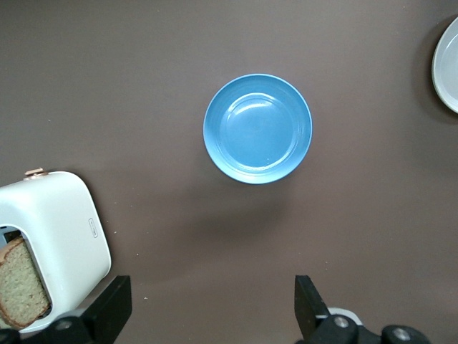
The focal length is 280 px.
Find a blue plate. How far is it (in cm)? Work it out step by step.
Location: (257, 128)
Edges: (202, 129), (312, 129)
Apparent span = 312 − 202 = 110 px
Real span ≈ 19.9 cm
Depth = focal length × real span ÷ apparent span = 280 × 19.9 ÷ 110 = 50.7 cm
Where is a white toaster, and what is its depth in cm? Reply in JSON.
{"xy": [61, 237], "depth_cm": 42.8}
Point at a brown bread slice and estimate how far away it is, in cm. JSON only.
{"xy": [21, 282], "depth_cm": 37.6}
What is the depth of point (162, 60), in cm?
50.6
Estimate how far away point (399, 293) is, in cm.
59.5
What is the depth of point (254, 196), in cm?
55.4
